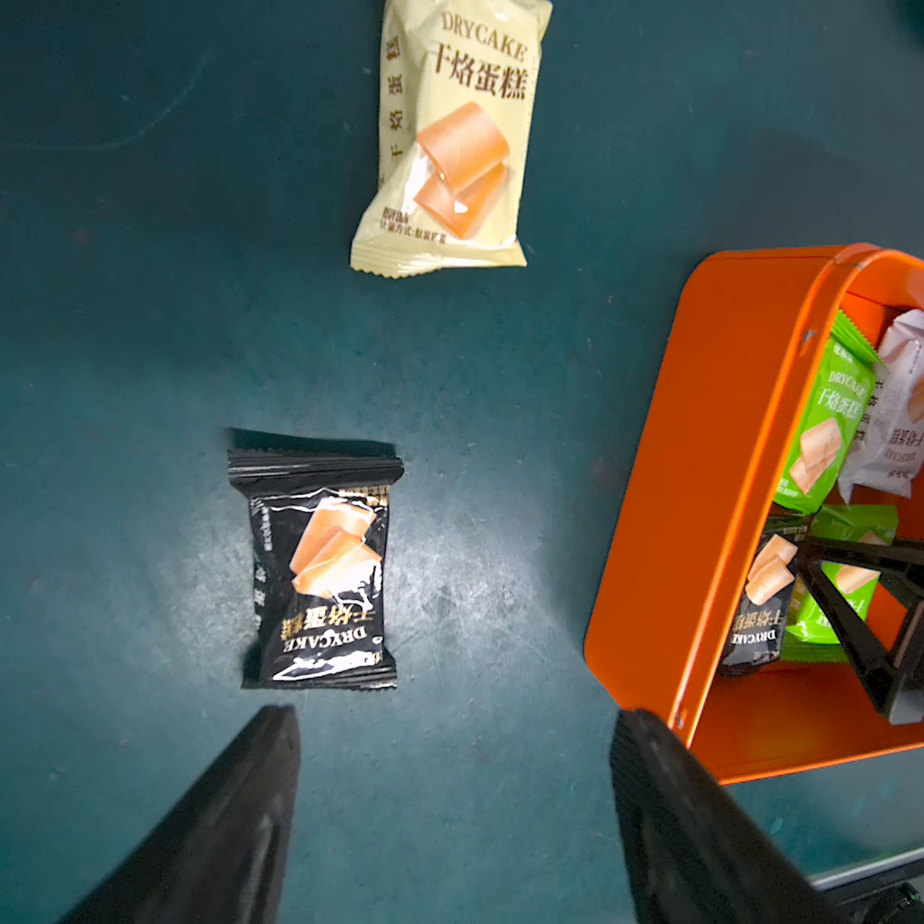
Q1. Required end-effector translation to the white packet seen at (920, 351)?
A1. Approximately 20.3 cm to the right, 2.2 cm up and 15.9 cm forward.

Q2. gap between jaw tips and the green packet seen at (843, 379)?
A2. The gap is 22.0 cm.

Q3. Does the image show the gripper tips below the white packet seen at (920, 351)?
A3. Yes.

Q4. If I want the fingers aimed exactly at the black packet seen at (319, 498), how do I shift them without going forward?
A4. Go 4.2 cm to the left and 0.5 cm up.

